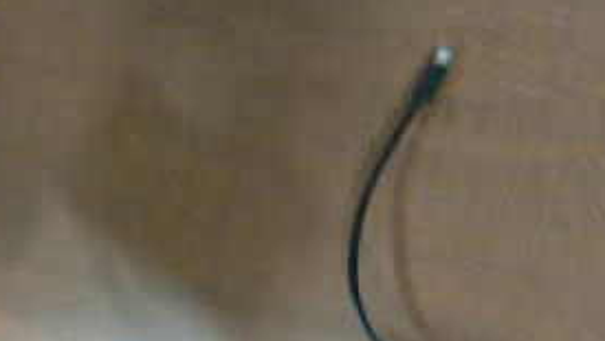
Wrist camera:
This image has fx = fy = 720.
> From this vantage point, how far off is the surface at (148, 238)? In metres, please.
The depth is 0.404 m.
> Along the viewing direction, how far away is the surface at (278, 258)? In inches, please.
14.3 in or so.
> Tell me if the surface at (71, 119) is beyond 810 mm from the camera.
No
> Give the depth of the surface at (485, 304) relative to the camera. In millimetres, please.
314 mm or so.
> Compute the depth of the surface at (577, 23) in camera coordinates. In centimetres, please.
Depth: 30.8 cm.
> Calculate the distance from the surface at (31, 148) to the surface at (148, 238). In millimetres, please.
Best guess: 112 mm.
